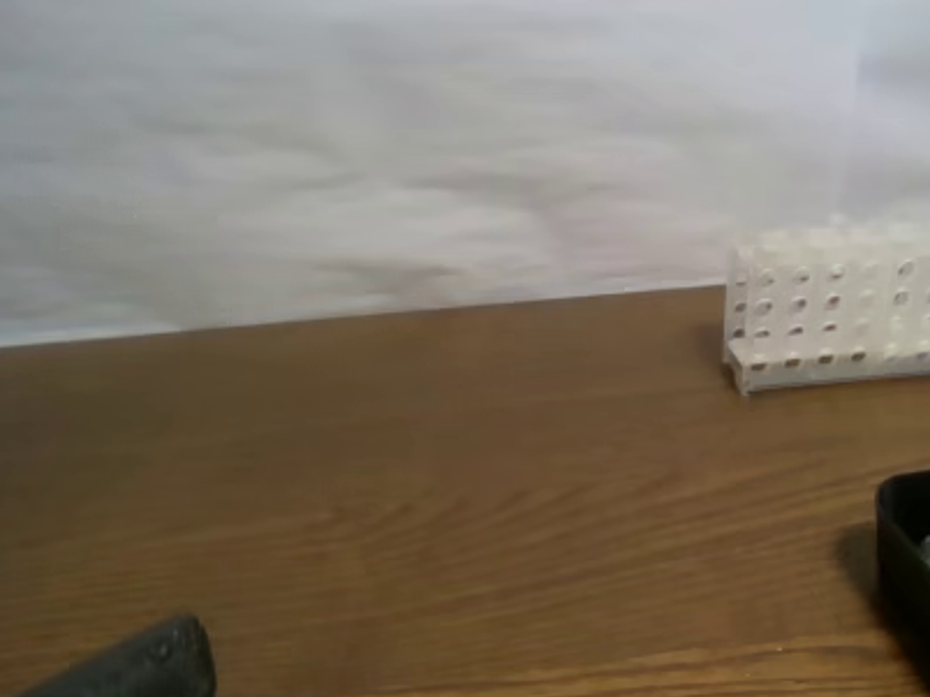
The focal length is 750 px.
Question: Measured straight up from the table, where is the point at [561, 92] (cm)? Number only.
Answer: 16.7

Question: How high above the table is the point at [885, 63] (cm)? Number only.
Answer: 17.2

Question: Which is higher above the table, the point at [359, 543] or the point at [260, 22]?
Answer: point at [260, 22]

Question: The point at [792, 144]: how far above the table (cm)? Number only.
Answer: 11.5

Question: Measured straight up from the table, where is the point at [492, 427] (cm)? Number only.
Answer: 0.0

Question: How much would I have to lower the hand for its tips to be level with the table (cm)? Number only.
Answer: 17.7

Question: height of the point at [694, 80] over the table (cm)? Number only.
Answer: 16.8

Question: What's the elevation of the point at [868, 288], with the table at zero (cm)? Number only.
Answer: 6.7

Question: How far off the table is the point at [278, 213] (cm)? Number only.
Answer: 9.3

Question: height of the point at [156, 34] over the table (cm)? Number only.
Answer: 22.5

